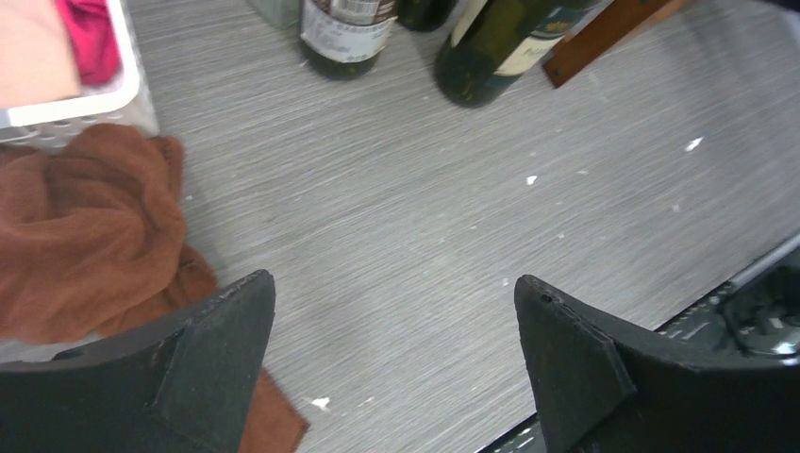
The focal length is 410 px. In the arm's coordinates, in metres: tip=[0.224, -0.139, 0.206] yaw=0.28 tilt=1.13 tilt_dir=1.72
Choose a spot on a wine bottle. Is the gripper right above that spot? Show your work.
Wine bottle: pixel (345, 25)
Where the gripper would land: (330, 304)
Error right in the picture ≈ -0.008 m (measured parallel to the ground, though from here the point appears right of the landing spot)
Error up in the picture ≈ 0.190 m
Picture right, in the arm's axes = (cos(yaw), sin(yaw)) = (cos(0.28), sin(0.28)) = (0.961, 0.276)
Picture up, in the arm's axes = (-sin(yaw), cos(yaw)) = (-0.276, 0.961)
Move = error right × picture right + error up × picture up = -0.008 × (0.961, 0.276) + 0.190 × (-0.276, 0.961) = (-0.060, 0.180) m
Goal = tip + move = (0.224, -0.139) + (-0.060, 0.180) = (0.164, 0.041) m
Length of the move = √((-0.060)² + 0.180²) = 0.190 m
Lined up (within 0.02 m)? 0.190 ≥ 0.02, so no
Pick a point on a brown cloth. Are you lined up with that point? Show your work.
Brown cloth: pixel (101, 269)
Where the gripper would land: (330, 304)
Error right in the picture ≈ -0.140 m
Error up in the picture ≈ 0.013 m
Picture right, in the arm's axes = (cos(yaw), sin(yaw)) = (cos(0.28), sin(0.28)) = (0.961, 0.276)
Picture up, in the arm's axes = (-sin(yaw), cos(yaw)) = (-0.276, 0.961)
Move = error right × picture right + error up × picture up = -0.140 × (0.961, 0.276) + 0.013 × (-0.276, 0.961) = (-0.138, -0.026) m
Goal = tip + move = (0.224, -0.139) + (-0.138, -0.026) = (0.086, -0.165) m
Length of the move = √((-0.138)² + (-0.026)²) = 0.140 m
Lined up (within 0.02 m)? 0.140 ≥ 0.02, so no
